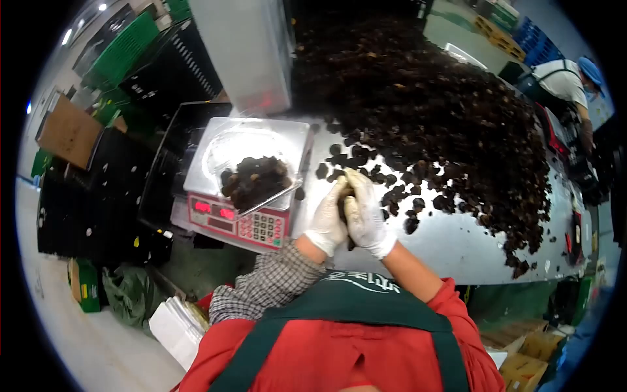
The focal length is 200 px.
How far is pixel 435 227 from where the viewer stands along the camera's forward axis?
0.48m

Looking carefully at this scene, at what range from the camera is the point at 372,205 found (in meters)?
0.32

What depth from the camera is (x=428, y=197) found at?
507mm

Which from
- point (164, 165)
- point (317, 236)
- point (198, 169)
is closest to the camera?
point (317, 236)

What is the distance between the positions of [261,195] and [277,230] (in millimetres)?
98

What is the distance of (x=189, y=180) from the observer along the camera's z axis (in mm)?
437

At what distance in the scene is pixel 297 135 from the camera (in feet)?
1.47

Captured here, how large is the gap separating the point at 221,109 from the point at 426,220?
924 millimetres

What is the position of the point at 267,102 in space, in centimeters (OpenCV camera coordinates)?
(-15.3, -27.2, 51.3)

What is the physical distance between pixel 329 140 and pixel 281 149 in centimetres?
18.1

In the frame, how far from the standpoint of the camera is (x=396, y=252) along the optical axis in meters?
0.31

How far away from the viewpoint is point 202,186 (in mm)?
424

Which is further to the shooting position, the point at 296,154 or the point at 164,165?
the point at 164,165

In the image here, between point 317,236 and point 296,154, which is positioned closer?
point 317,236

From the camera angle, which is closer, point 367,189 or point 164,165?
point 367,189

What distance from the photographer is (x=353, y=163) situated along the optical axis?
0.54 m

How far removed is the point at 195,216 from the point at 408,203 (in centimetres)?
58.4

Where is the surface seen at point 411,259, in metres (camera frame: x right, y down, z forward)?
(0.156, 0.106, 0.308)

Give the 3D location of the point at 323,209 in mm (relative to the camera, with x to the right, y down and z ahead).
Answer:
(4, 19, 310)

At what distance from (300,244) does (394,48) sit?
65.6 centimetres

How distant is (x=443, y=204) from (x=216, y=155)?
62.1 centimetres

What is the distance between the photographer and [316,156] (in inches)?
21.76

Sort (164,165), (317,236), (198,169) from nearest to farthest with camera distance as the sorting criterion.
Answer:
1. (317,236)
2. (198,169)
3. (164,165)
